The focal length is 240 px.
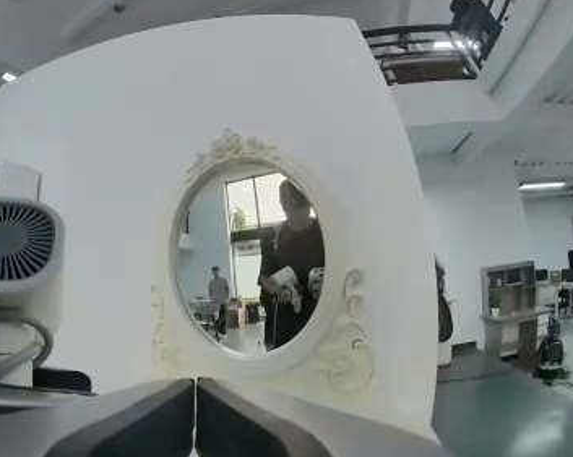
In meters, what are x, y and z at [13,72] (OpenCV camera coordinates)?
(-4.192, -2.988, 2.131)

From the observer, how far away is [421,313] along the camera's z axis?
592 mm

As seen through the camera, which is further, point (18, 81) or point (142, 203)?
point (18, 81)

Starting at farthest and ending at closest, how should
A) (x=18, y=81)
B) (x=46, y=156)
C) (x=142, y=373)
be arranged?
(x=18, y=81) > (x=46, y=156) > (x=142, y=373)

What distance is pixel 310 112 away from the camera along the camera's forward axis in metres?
0.710

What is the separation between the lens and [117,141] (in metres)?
0.810

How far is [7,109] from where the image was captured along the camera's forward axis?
119.5 centimetres

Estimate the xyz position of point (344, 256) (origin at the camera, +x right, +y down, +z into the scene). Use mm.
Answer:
(141, 66, 607)

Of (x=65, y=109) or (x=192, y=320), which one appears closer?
(x=192, y=320)

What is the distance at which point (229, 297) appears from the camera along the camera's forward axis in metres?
0.663

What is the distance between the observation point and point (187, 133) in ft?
2.467

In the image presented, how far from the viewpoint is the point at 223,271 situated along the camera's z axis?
2.232 ft

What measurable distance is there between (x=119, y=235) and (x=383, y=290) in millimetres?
843

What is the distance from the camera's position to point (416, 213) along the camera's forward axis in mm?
640

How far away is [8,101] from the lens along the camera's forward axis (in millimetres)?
1224

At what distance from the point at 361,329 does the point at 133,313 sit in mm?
683

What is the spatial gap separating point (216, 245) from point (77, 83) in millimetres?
1349

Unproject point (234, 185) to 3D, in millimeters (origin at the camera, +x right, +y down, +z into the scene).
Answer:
(-148, -129, 714)

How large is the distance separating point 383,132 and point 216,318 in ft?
2.298

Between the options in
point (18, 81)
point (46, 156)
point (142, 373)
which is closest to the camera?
point (142, 373)

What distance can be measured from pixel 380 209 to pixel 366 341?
0.321m

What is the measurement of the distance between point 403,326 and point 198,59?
3.580ft

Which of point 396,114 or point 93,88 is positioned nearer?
point 396,114
